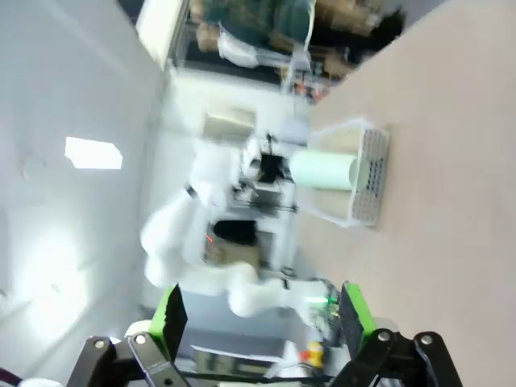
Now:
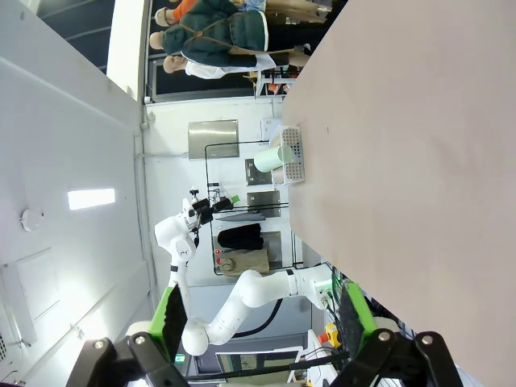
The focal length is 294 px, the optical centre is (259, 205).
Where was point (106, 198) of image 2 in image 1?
[113, 162]
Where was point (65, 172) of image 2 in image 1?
[76, 129]
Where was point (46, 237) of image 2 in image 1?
[43, 190]
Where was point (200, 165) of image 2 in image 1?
[212, 151]
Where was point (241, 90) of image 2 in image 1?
[268, 83]
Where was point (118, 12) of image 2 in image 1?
out of view
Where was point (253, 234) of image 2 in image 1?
[250, 230]
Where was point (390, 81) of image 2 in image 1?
[454, 113]
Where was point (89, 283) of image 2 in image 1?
[76, 244]
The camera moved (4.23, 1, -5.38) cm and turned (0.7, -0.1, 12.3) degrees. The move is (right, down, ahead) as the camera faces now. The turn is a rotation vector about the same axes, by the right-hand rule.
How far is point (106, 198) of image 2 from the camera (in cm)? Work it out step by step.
Match in image 1: (113, 162)
Lens distortion: too large to triangulate
Estimated depth ≈ 294.2 cm
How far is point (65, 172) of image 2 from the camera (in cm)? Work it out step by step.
Match in image 1: (76, 129)
Lens distortion: too large to triangulate
Estimated depth ≈ 212.7 cm
